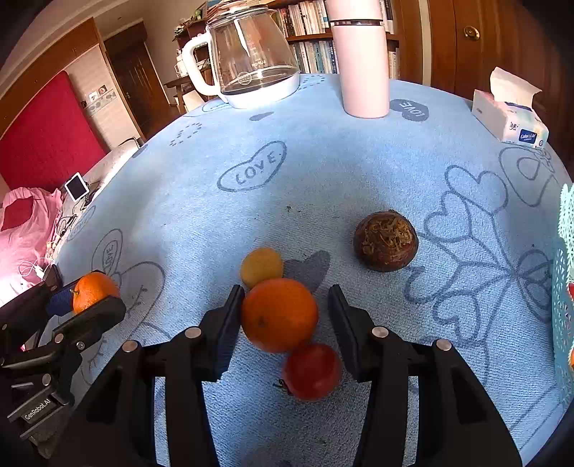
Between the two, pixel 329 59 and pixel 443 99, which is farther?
pixel 329 59

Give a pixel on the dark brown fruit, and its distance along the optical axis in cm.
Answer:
[386, 241], 11.6 cm

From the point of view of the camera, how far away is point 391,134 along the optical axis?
20.5cm

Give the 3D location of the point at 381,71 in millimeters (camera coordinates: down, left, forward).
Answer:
(-192, -114, 187)

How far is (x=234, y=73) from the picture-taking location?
11.52 inches

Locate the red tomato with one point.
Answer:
(311, 372)

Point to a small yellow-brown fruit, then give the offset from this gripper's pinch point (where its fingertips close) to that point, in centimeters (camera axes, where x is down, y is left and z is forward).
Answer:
(262,266), offset (-1.9, 1.4, -0.5)

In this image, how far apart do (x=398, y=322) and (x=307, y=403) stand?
0.067 metres

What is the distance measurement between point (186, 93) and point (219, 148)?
9.901 ft

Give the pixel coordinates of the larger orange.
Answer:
(279,314)

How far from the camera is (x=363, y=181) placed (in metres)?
0.172

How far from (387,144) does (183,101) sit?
3139 mm

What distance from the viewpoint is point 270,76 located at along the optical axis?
293mm

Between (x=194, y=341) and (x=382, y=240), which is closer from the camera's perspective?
(x=194, y=341)

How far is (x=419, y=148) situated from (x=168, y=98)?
4974 millimetres

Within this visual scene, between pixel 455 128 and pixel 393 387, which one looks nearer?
pixel 393 387

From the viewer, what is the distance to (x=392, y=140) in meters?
0.198

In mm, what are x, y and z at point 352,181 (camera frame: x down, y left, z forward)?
(-45, -57, 174)

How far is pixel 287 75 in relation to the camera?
0.304 meters

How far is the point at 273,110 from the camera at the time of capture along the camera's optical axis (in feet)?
0.959

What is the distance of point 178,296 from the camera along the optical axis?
14.5 cm
